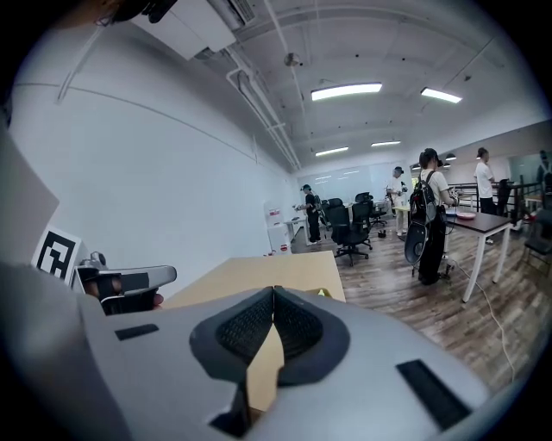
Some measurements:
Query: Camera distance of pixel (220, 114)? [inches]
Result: 52.7 in
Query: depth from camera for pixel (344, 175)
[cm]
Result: 433.3 cm
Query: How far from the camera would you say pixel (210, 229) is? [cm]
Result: 109.2 cm
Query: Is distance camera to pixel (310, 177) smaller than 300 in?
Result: yes
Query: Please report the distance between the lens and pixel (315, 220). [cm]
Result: 325.3 cm
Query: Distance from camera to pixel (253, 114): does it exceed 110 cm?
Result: yes
